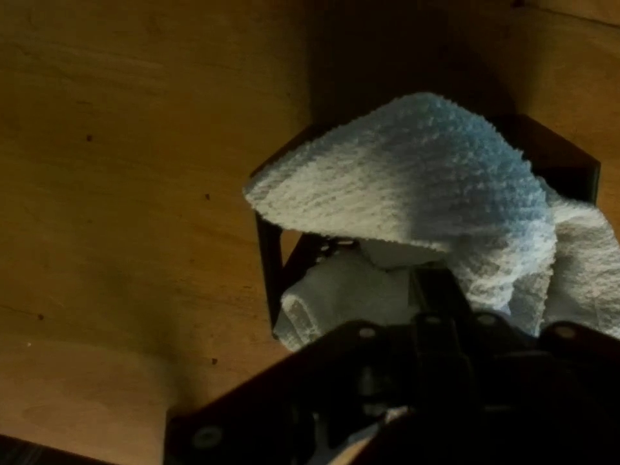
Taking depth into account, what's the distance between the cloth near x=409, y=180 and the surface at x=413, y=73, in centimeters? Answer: Going straight from the cloth near x=409, y=180 to the surface at x=413, y=73 covers 16.0 cm.
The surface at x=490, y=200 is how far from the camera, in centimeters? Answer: The surface at x=490, y=200 is at a depth of 14.6 cm.
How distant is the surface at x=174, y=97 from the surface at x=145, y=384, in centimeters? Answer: As the crow flies, the surface at x=145, y=384 to the surface at x=174, y=97 is 25.5 cm.
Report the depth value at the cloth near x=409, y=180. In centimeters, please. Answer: Measured from the camera, the cloth near x=409, y=180 is 15.3 cm away.
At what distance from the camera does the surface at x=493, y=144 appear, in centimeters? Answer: The camera is separated from the surface at x=493, y=144 by 14.7 cm.
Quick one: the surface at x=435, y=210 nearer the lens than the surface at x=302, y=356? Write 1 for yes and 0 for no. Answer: 0
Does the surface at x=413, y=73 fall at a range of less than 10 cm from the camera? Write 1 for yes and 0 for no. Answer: 0
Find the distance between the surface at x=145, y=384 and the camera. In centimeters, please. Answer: The surface at x=145, y=384 has a depth from the camera of 43.1 cm.
